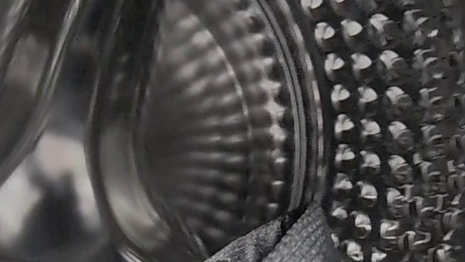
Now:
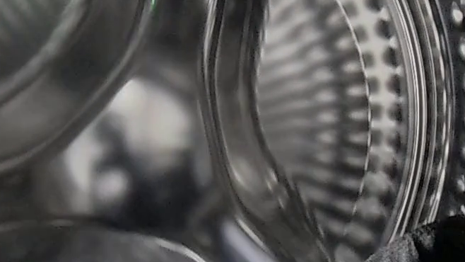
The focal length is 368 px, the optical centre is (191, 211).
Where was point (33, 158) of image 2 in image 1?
out of view
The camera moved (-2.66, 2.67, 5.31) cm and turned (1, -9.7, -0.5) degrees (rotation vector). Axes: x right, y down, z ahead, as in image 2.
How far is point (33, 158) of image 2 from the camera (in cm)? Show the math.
Match in image 1: out of view, so can't triangulate
Depth ≈ 19.2 cm
